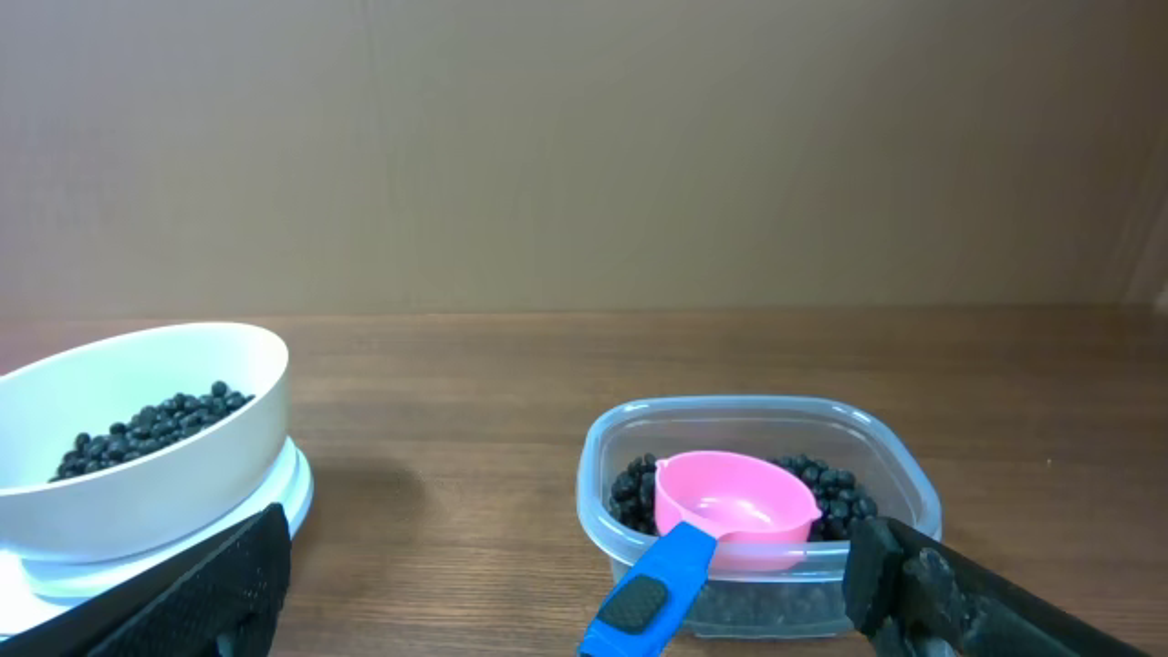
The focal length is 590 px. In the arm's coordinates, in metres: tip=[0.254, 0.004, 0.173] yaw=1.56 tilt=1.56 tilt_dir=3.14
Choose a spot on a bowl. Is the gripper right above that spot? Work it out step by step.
Bowl: pixel (99, 517)
Where the gripper would land: below the image
Gap right in the image ≈ -0.218 m
Gap up in the image ≈ 0.126 m
Image right, in the arm's axes = (cos(yaw), sin(yaw)) = (cos(1.56), sin(1.56)) = (0.011, 1.000)
Image up, in the arm's axes = (-sin(yaw), cos(yaw)) = (-1.000, 0.011)
Move = gap right × image right + gap up × image up = -0.218 × (0.011, 1.000) + 0.126 × (-1.000, 0.011) = (-0.128, -0.217) m
Goal = tip + move = (0.254, 0.004) + (-0.128, -0.217) = (0.126, -0.213) m
Distance to move = √((-0.128)² + (-0.217)²) = 0.252 m
Lined up (within 0.02 m)? 0.252 ≥ 0.02, so no
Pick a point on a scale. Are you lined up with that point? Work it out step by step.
Scale: pixel (46, 586)
Where the gripper would land: below the image
Gap right in the image ≈ -0.263 m
Gap up in the image ≈ 0.128 m
Image right, in the arm's axes = (cos(yaw), sin(yaw)) = (cos(1.56), sin(1.56)) = (0.011, 1.000)
Image up, in the arm's axes = (-sin(yaw), cos(yaw)) = (-1.000, 0.011)
Move = gap right × image right + gap up × image up = -0.263 × (0.011, 1.000) + 0.128 × (-1.000, 0.011) = (-0.131, -0.262) m
Goal = tip + move = (0.254, 0.004) + (-0.131, -0.262) = (0.123, -0.258) m
Distance to move = √((-0.131)² + (-0.262)²) = 0.293 m
Lined up (within 0.02 m)? 0.293 ≥ 0.02, so no
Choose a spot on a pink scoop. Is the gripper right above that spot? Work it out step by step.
Pink scoop: pixel (732, 493)
Where the gripper would land: below the image
Gap right in the image ≈ 0.072 m
Gap up in the image ≈ 0.170 m
Image right, in the arm's axes = (cos(yaw), sin(yaw)) = (cos(1.56), sin(1.56)) = (0.011, 1.000)
Image up, in the arm's axes = (-sin(yaw), cos(yaw)) = (-1.000, 0.011)
Move = gap right × image right + gap up × image up = 0.072 × (0.011, 1.000) + 0.170 × (-1.000, 0.011) = (-0.169, 0.074) m
Goal = tip + move = (0.254, 0.004) + (-0.169, 0.074) = (0.085, 0.078) m
Distance to move = √((-0.169)² + 0.074²) = 0.184 m
Lined up (within 0.02 m)? 0.184 ≥ 0.02, so no
